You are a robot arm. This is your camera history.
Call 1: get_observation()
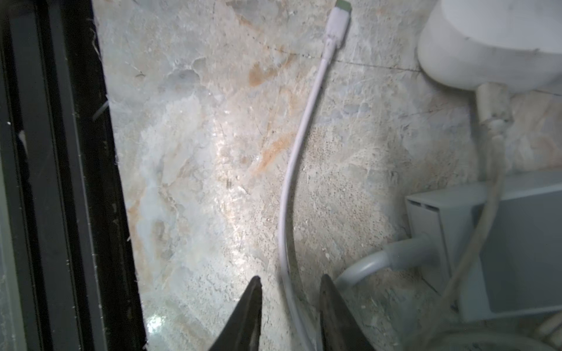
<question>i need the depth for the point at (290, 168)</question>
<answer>Maybe 11.2 cm.</answer>
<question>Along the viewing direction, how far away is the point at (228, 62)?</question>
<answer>Approximately 11.8 cm.</answer>
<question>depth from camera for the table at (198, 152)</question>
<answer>12.0 cm, roughly.</answer>
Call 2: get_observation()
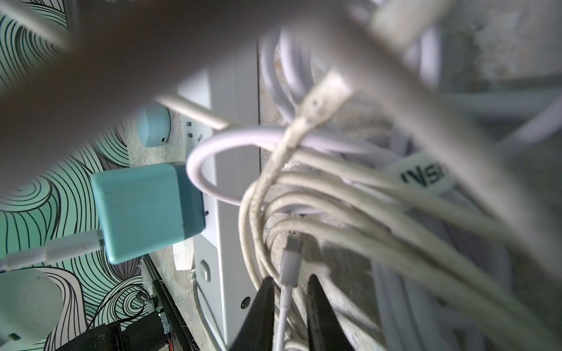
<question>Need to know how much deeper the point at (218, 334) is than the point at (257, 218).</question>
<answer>Estimated 4.2 cm.</answer>
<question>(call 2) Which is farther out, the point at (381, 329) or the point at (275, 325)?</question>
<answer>I think the point at (275, 325).</answer>
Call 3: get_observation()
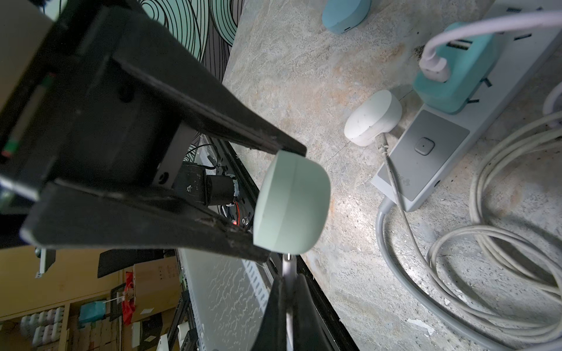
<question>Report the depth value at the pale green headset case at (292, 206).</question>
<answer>7.0 cm.</answer>
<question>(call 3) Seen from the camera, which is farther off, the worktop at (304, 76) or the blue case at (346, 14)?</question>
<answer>That's the worktop.</answer>
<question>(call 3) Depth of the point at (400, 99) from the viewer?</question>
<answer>Roughly 21.2 cm from the viewpoint.</answer>
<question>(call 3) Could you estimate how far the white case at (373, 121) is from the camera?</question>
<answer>That's 19.8 cm.</answer>
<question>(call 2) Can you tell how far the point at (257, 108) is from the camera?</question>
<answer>11.5 cm from the camera.</answer>
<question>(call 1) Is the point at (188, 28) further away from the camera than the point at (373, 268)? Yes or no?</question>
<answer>Yes.</answer>
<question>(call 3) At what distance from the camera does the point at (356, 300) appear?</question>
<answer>Approximately 23.6 cm.</answer>
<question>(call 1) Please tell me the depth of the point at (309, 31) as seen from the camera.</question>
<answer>I'd estimate 11.2 cm.</answer>
